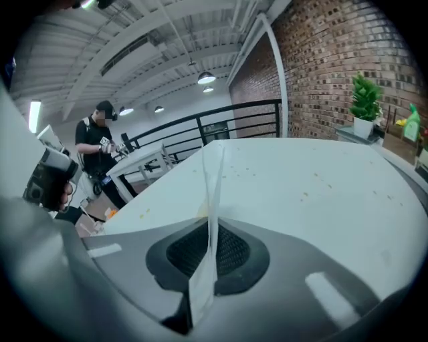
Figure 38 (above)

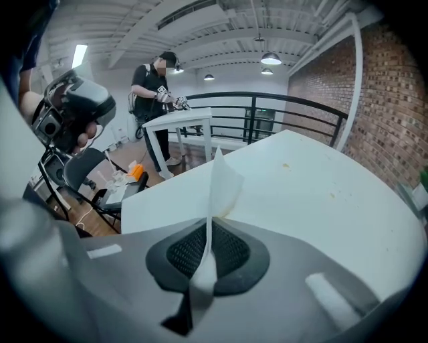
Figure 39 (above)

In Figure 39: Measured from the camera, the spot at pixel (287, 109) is 13.7 ft away.
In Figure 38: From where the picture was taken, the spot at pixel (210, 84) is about 16.4 ft away.
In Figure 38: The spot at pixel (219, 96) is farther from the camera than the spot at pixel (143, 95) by 5.3 ft.
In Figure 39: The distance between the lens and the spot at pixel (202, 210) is 0.4 ft.
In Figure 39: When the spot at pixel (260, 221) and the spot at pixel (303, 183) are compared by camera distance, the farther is the spot at pixel (303, 183).
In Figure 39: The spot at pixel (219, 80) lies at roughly 15.1 ft from the camera.
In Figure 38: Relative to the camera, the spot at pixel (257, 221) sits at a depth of 0.4 ft.
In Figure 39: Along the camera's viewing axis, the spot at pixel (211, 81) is 15.5 ft out.
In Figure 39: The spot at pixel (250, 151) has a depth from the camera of 0.8 ft.
